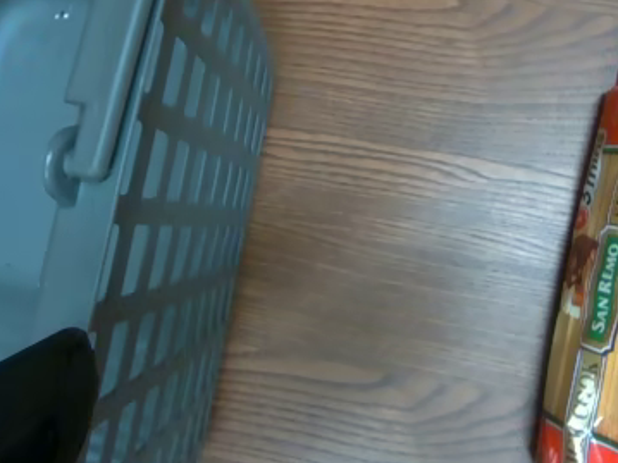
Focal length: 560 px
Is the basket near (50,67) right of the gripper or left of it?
left
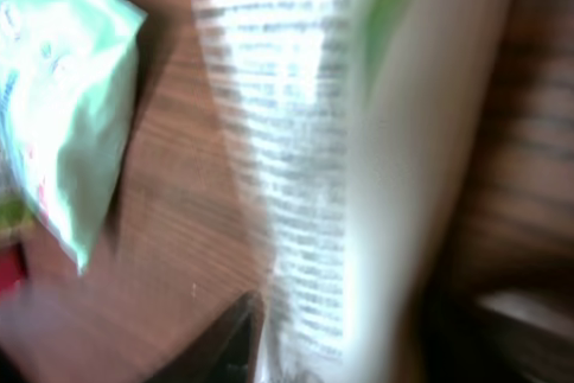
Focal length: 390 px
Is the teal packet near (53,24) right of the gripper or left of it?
left
